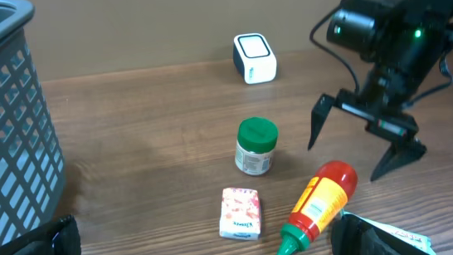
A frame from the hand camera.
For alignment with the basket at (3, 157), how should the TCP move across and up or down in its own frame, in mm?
Left 214 mm and down 72 mm.
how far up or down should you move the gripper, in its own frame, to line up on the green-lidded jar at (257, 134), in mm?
Down 124 mm.
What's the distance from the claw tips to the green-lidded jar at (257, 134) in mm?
Around 354 mm.
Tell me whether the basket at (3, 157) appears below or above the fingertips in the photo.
Above.
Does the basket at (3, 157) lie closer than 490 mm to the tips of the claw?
Yes.
